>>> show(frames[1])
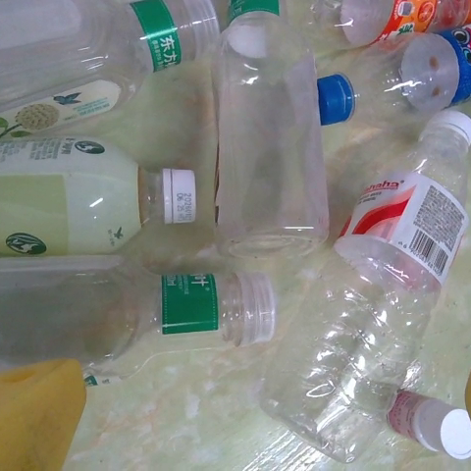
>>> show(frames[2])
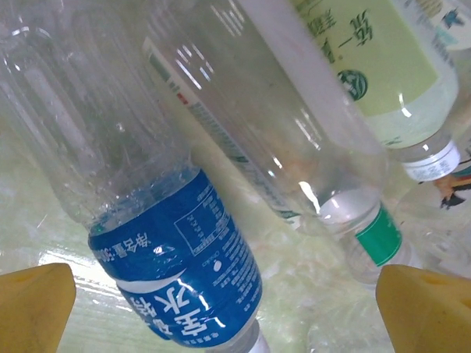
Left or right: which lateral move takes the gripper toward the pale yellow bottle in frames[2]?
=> right
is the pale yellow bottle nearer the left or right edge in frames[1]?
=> left
